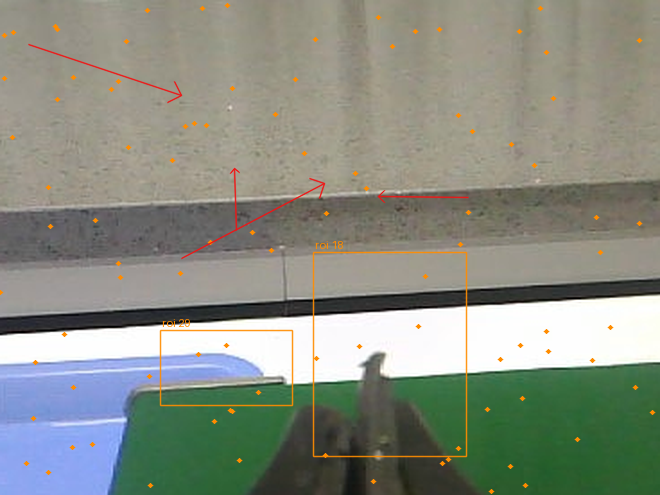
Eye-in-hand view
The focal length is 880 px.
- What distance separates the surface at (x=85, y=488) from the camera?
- 0.480 metres
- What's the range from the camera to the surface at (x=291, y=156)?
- 0.654 metres
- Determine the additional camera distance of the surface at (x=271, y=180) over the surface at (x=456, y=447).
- 0.220 metres
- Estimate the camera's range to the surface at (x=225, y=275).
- 0.622 metres
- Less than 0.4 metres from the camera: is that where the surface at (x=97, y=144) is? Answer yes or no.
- no
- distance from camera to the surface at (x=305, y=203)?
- 0.591 metres
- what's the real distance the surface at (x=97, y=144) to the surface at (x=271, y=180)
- 0.158 metres
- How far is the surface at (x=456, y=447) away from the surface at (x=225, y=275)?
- 0.270 metres
